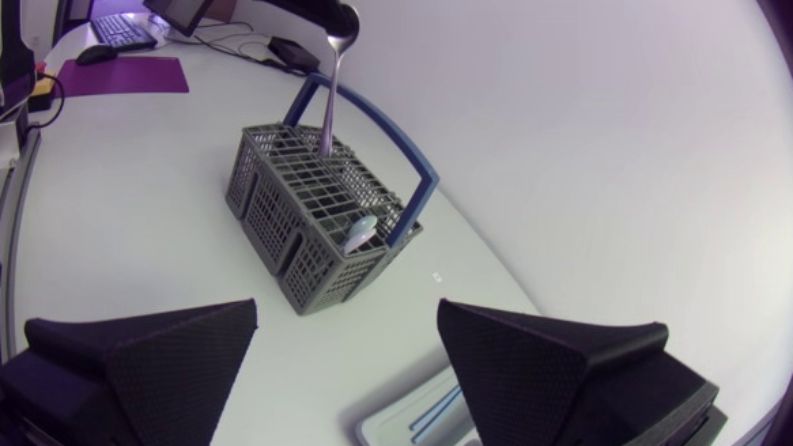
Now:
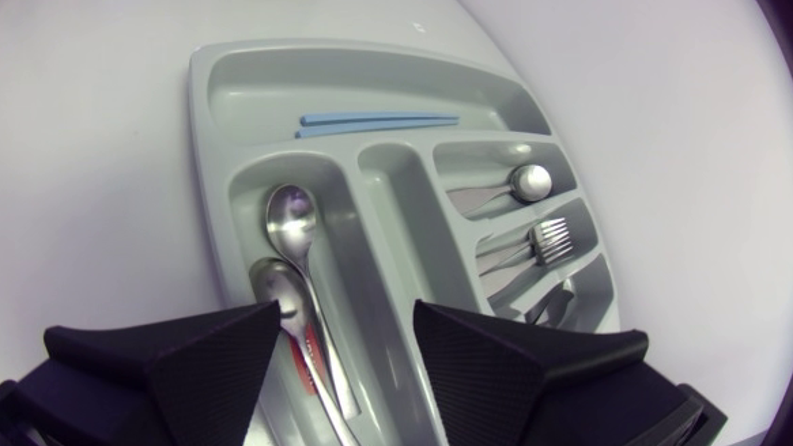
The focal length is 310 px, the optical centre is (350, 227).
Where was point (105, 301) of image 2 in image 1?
out of view
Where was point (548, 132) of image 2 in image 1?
hidden
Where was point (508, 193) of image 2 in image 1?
hidden
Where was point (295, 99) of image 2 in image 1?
[403, 417]
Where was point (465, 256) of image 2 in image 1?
out of view
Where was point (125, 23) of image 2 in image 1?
[259, 376]
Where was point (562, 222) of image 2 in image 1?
hidden
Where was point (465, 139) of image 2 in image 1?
hidden
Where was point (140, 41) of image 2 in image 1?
[287, 398]
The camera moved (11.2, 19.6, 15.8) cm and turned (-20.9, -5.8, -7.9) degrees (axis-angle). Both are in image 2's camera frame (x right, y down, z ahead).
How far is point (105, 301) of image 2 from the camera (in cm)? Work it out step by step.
Match in image 1: out of view, so can't triangulate
Depth ≈ 11.2 cm
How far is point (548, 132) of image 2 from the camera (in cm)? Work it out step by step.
Match in image 1: hidden, so can't triangulate
Depth ≈ 28.6 cm
